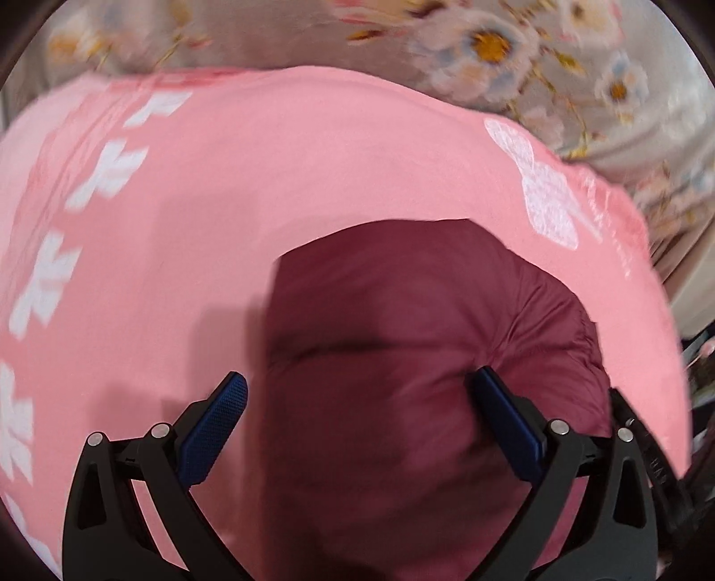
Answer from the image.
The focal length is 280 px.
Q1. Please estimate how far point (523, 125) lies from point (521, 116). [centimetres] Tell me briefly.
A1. About 2.5 cm.

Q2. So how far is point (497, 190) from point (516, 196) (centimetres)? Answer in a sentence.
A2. I get 3.7 cm.

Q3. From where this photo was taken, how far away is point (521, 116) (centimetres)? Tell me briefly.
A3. About 38.1 cm.

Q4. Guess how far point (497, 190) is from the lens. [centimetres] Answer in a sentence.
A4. It's about 28.8 cm away.

